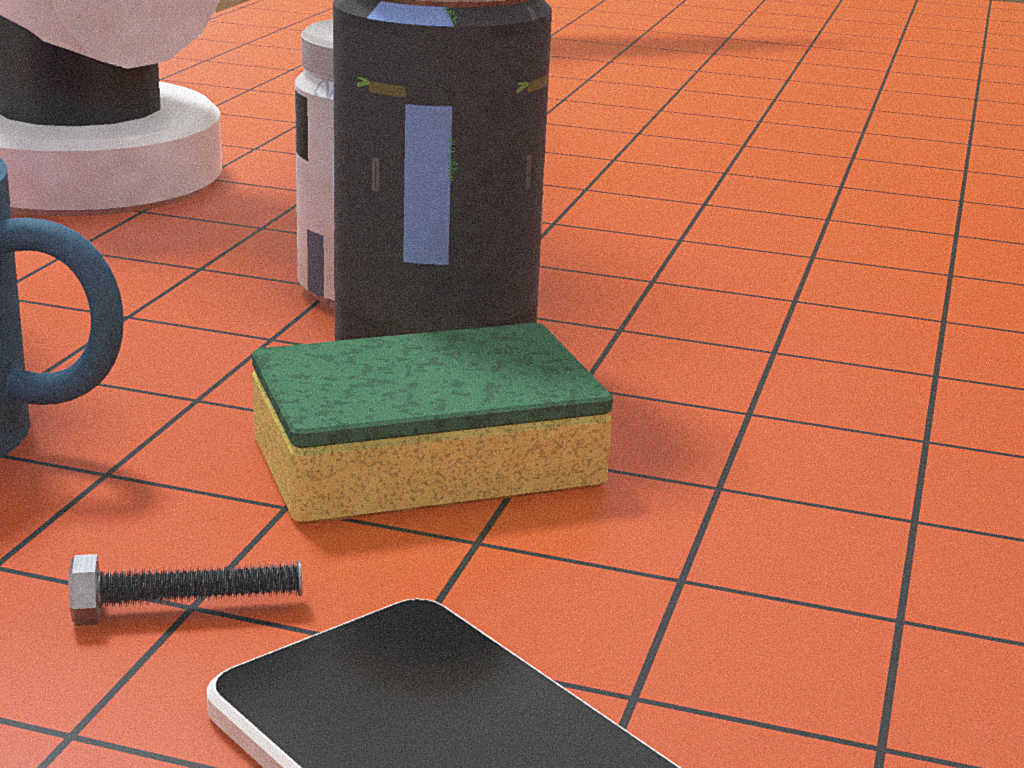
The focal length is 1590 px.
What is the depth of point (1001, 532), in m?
0.473
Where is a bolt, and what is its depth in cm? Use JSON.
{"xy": [172, 585], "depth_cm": 40.9}
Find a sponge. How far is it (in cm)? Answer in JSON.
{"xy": [428, 420], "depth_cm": 45.8}
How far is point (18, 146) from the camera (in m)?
0.698
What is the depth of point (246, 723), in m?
0.358
